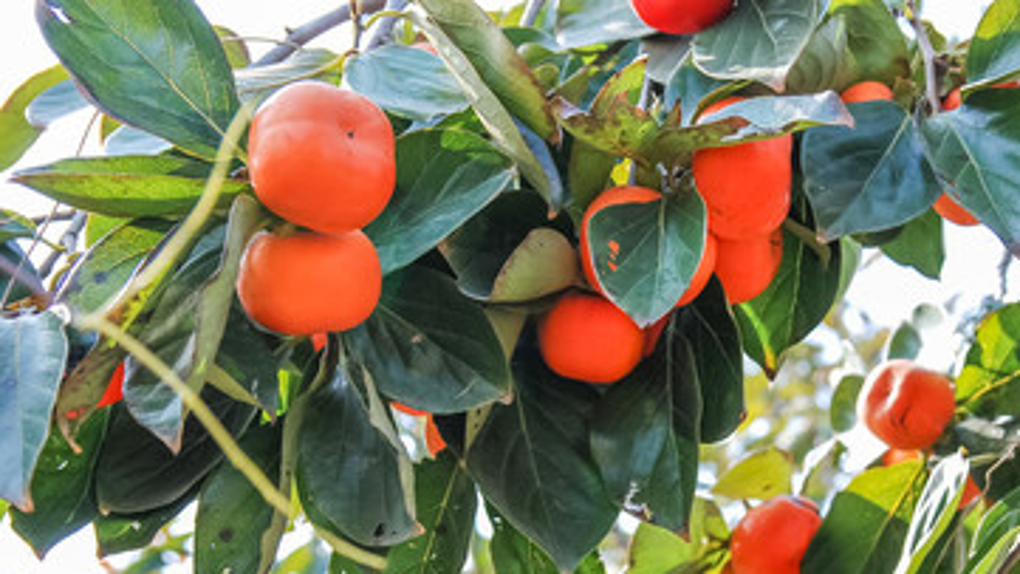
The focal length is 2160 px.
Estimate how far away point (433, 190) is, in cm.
104.9
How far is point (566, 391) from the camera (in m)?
1.183
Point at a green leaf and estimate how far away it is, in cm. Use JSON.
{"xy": [128, 185], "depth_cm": 101.0}
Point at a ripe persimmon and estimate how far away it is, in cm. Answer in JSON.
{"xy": [323, 156], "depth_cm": 97.9}
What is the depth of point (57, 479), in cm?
109.0
